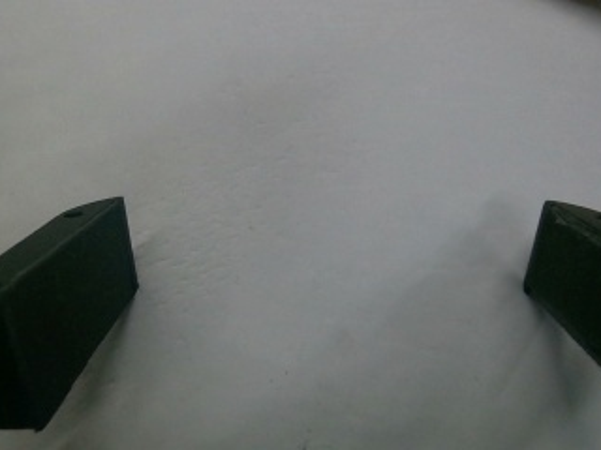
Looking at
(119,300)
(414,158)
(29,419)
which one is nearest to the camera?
(29,419)

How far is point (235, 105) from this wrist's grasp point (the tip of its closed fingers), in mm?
48

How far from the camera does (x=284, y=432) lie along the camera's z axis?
85 millimetres

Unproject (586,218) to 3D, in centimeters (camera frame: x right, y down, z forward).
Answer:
(5.1, -0.1, 7.1)

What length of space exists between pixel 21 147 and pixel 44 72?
0.027 metres

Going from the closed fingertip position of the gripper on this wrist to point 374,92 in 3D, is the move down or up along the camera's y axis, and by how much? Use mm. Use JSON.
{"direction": "up", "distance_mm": 42}

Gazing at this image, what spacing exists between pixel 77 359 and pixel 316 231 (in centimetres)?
5.8

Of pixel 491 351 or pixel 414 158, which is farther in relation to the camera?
pixel 414 158

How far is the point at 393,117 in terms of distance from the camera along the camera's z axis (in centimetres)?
11.9

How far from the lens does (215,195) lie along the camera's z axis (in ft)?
0.352

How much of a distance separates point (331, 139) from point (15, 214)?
8.5 cm

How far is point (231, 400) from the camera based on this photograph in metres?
0.087

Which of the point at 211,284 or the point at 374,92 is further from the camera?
the point at 374,92

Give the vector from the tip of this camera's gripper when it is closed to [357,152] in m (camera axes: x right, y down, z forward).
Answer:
(0.005, -0.022, 0.002)

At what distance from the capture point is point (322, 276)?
9.9 cm

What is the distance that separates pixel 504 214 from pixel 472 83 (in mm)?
45

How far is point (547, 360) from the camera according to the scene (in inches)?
3.60

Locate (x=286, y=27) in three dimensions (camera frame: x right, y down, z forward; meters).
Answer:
(-0.005, -0.065, 0.133)

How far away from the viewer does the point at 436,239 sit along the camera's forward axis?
0.340ft

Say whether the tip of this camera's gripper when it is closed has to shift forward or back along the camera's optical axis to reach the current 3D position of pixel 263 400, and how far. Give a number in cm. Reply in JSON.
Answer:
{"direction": "back", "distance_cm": 2.4}

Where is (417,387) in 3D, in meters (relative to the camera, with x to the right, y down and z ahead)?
(0.026, 0.036, 0.089)

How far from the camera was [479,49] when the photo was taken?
13.2 cm

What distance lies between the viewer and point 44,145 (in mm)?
113

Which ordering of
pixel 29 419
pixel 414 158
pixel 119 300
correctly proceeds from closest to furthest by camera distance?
pixel 29 419, pixel 119 300, pixel 414 158

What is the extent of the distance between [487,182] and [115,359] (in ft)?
0.338

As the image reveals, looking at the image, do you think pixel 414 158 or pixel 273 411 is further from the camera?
pixel 414 158

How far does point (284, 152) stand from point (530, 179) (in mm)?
69
